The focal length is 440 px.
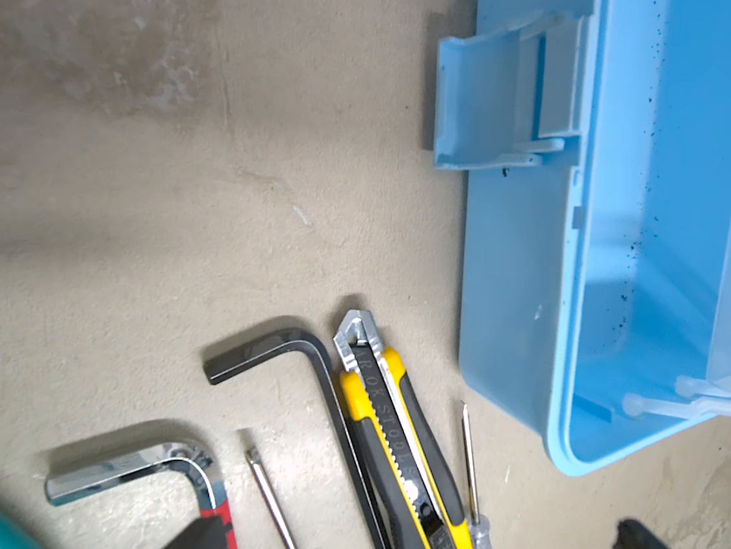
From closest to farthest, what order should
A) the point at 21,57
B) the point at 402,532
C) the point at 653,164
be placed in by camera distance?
the point at 21,57 → the point at 402,532 → the point at 653,164

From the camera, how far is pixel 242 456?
0.600ft

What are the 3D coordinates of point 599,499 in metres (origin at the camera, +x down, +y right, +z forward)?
(0.152, 0.170, 0.290)

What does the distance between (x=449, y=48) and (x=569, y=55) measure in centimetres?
6.0

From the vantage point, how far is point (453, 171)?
203 mm

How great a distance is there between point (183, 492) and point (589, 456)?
0.16m

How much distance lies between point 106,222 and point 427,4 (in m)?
0.15

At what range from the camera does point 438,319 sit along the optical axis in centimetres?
21.1

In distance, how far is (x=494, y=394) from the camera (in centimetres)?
18.8

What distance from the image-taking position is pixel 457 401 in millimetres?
224

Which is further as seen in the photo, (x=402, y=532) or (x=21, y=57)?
(x=402, y=532)

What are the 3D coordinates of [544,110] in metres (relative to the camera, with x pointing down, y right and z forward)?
(-0.052, 0.061, 0.143)

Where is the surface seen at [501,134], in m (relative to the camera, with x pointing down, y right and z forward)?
(-0.050, 0.053, 0.165)

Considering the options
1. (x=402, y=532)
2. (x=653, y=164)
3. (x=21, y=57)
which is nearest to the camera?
(x=21, y=57)

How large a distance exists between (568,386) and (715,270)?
5.85 inches

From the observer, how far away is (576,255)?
14.2cm

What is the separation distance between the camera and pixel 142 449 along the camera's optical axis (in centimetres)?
16.0

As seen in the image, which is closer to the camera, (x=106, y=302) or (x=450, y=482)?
(x=106, y=302)

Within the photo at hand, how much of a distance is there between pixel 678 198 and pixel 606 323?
81 millimetres

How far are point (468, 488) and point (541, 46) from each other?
8.13 inches

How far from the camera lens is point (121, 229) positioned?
156mm

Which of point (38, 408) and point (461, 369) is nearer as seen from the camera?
point (38, 408)

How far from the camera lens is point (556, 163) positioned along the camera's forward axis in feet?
0.48
